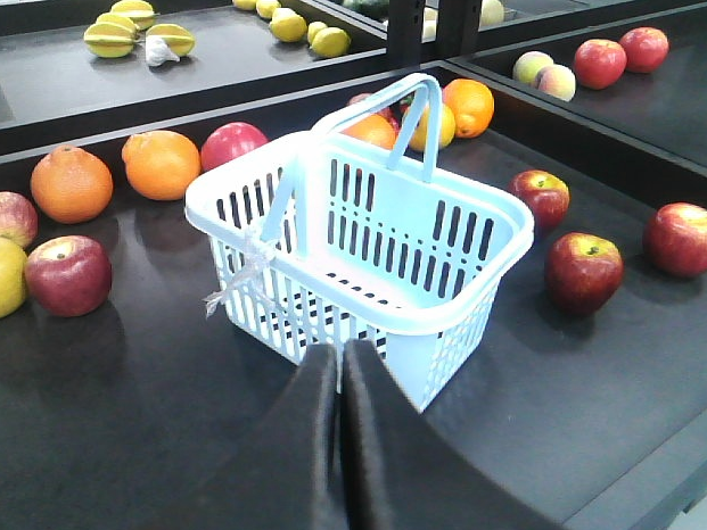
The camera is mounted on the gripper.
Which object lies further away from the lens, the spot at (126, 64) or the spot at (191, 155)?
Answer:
The spot at (126, 64)
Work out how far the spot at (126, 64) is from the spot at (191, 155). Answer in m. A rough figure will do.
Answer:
About 0.57m
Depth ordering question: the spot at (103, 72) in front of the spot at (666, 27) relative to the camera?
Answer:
Yes
